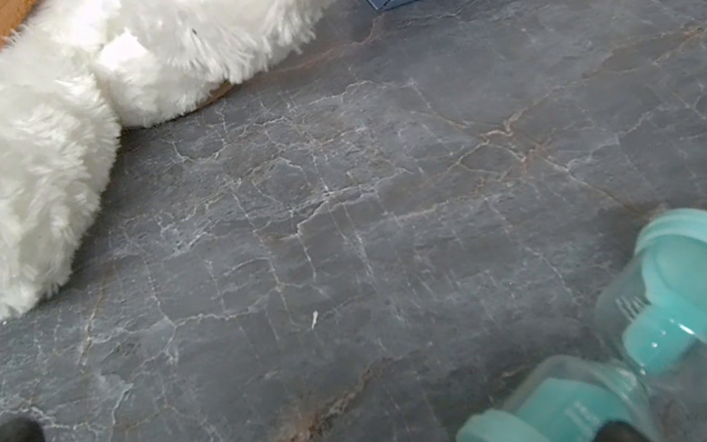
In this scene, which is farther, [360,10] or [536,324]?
[360,10]

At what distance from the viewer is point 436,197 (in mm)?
239

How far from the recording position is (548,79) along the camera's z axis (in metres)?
0.277

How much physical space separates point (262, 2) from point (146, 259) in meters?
0.122

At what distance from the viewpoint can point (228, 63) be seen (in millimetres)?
167

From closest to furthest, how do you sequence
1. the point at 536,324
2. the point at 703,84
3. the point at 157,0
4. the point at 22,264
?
1. the point at 157,0
2. the point at 22,264
3. the point at 536,324
4. the point at 703,84

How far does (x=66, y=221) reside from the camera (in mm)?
189

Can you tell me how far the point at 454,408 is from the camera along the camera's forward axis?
0.633ft

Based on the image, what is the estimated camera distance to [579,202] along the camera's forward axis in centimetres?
23.5

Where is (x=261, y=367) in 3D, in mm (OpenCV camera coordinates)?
(-33, 46, 202)

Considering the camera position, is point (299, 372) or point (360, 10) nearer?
point (299, 372)

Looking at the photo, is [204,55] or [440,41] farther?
[440,41]

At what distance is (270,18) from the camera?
0.505 feet

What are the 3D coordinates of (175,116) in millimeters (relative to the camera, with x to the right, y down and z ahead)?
(-91, -50, 273)

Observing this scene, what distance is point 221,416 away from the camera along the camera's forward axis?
7.64 inches

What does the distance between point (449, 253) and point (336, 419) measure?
0.235 feet

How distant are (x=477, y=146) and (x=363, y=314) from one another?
9.2cm

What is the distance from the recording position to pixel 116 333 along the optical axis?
21.1 centimetres

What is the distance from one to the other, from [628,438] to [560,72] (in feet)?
0.715

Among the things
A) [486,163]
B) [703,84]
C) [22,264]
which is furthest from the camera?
[703,84]

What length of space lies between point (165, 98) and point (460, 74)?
147mm

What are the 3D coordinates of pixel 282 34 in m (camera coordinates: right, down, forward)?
(-0.022, -0.053, 0.161)

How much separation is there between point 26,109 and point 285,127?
11.3 centimetres
